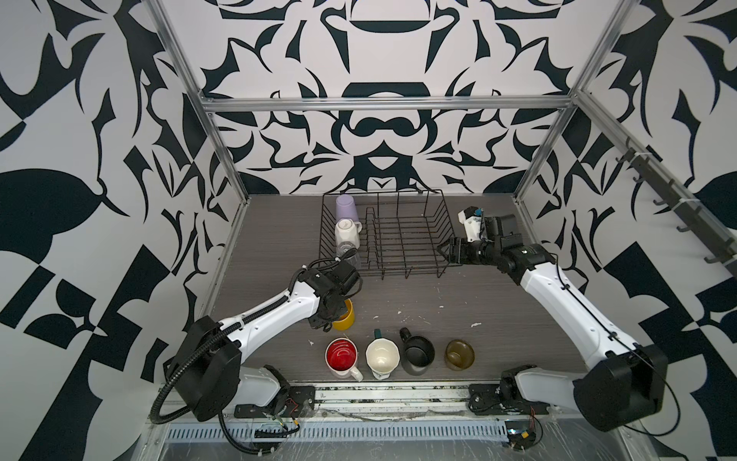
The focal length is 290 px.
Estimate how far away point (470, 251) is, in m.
0.71
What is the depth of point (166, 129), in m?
0.82
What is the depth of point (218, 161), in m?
1.10
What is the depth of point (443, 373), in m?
0.80
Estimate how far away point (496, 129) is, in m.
1.05
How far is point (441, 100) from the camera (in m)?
0.97
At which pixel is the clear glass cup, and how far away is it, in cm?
(342, 247), 93.9 cm
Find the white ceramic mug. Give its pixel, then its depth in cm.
(345, 229), 95.1 cm
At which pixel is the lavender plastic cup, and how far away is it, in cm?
(346, 204), 99.5 cm
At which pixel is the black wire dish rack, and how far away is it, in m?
(402, 233), 1.080 m
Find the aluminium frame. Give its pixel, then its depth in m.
(567, 103), 0.946 m
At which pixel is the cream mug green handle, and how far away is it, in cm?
(383, 356), 81.0 cm
